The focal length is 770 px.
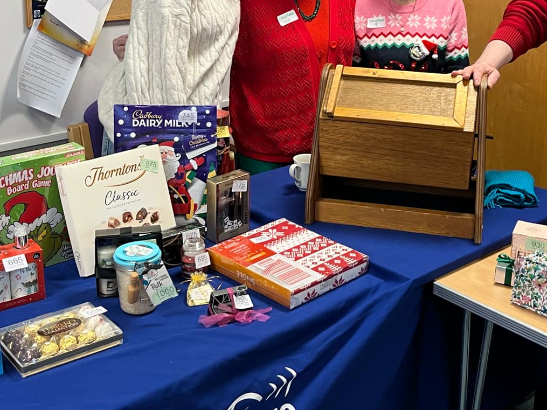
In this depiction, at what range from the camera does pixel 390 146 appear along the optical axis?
1.88m

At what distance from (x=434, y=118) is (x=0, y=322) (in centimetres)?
105

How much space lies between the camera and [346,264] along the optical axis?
1.71 metres

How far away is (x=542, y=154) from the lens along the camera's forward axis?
3.41 m

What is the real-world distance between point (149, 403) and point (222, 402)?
154mm

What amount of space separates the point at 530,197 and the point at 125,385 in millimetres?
1298

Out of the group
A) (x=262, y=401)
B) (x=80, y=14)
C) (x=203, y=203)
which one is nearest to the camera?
(x=262, y=401)

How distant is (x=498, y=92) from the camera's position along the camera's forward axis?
3520 millimetres

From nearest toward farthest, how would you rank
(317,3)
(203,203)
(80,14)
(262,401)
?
(262,401) → (203,203) → (317,3) → (80,14)

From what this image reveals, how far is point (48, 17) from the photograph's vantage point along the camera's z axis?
2.82 m

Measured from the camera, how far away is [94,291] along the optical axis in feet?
5.35

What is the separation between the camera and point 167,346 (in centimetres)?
146

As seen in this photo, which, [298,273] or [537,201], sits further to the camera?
[537,201]

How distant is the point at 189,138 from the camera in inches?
71.9

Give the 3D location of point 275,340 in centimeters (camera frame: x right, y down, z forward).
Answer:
(1, 26, 152)

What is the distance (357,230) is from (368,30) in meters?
0.77

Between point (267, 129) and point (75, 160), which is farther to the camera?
point (267, 129)

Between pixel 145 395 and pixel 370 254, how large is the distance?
698 millimetres

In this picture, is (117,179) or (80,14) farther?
(80,14)

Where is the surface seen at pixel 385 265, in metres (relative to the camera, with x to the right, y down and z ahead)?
(0.26, 0.14, 1.78)

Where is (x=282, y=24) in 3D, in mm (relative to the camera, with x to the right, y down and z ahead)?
(26, -562, 2345)

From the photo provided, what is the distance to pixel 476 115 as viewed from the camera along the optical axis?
72.1 inches

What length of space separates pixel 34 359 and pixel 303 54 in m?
1.32
